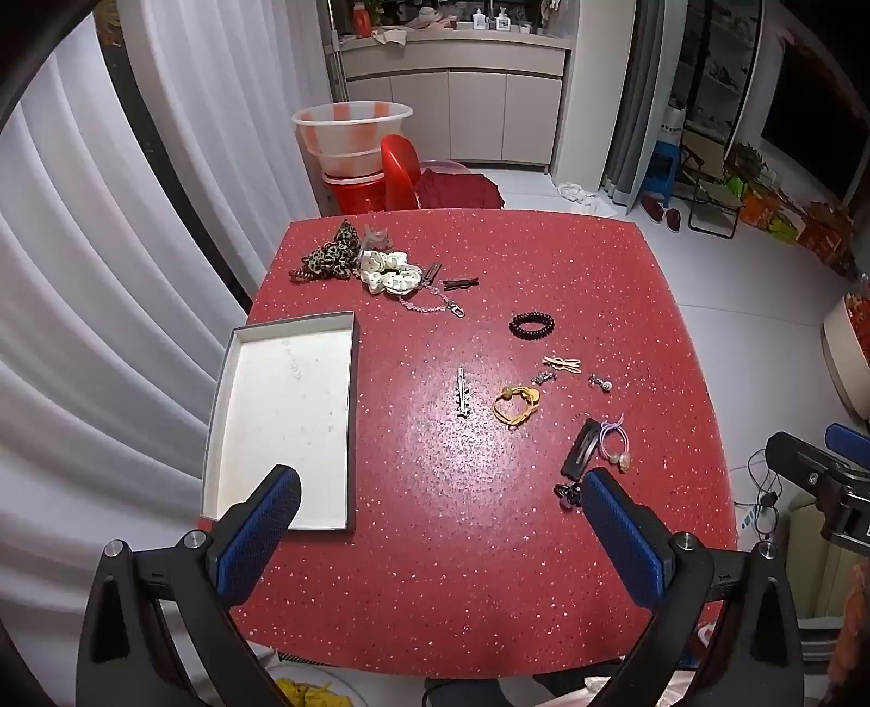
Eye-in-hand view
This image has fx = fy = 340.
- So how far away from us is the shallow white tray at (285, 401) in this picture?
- about 0.423 meters
